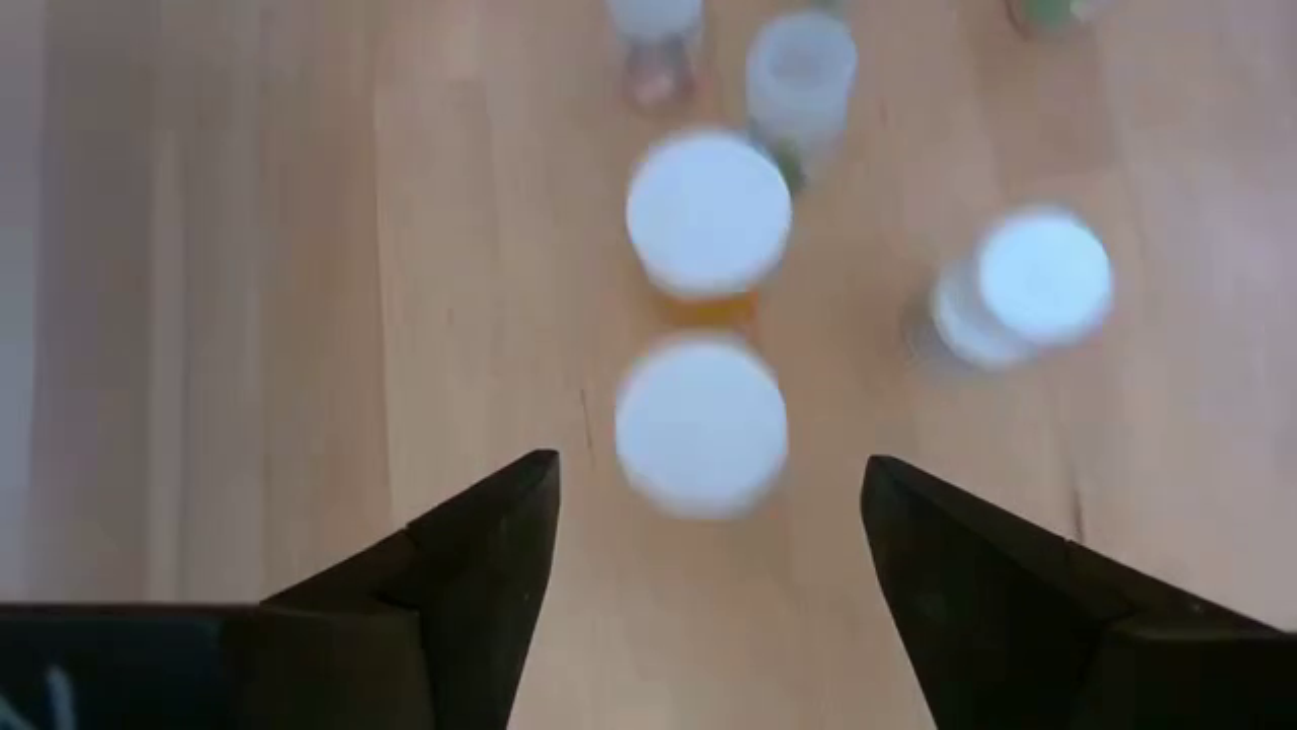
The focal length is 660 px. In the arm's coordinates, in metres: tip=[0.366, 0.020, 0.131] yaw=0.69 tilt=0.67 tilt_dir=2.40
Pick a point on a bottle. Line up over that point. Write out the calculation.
Bottle: at (704, 422)
Where the gripper would land: (726, 538)
Gap right in the picture ≈ -0.005 m
Gap up in the picture ≈ 0.027 m
Picture right, in the arm's axes = (cos(yaw), sin(yaw)) = (cos(0.69), sin(0.69)) = (0.771, 0.637)
Picture up, in the arm's axes = (-sin(yaw), cos(yaw)) = (-0.637, 0.771)
Move = gap right × picture right + gap up × picture up = -0.005 × (0.771, 0.637) + 0.027 × (-0.637, 0.771) = (-0.021, 0.018) m
Goal = tip + move = (0.366, 0.020) + (-0.021, 0.018) = (0.345, 0.038) m
Length of the move = √((-0.021)² + 0.018²) = 0.028 m
Lined up before the move (within 0.02 m)? 0.028 ≥ 0.02, so no
